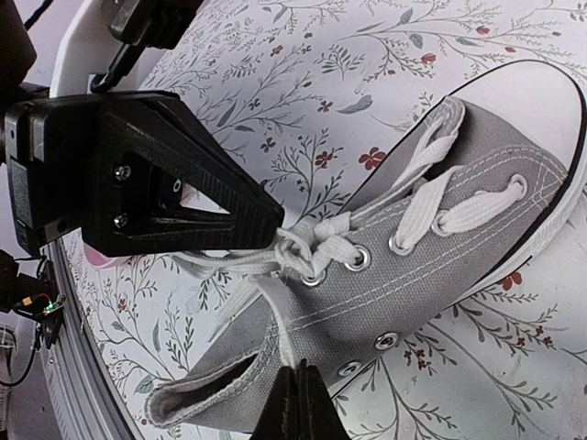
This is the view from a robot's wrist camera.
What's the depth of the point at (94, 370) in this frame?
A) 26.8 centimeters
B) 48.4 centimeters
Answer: A
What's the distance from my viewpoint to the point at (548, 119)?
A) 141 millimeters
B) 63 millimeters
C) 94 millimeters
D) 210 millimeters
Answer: C
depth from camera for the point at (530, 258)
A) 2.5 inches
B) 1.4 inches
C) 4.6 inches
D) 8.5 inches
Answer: C
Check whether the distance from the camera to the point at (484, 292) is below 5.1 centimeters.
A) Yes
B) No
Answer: B
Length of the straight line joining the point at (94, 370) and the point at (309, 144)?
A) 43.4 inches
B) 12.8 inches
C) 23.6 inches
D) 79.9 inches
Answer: B
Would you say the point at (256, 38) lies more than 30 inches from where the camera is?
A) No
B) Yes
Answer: A
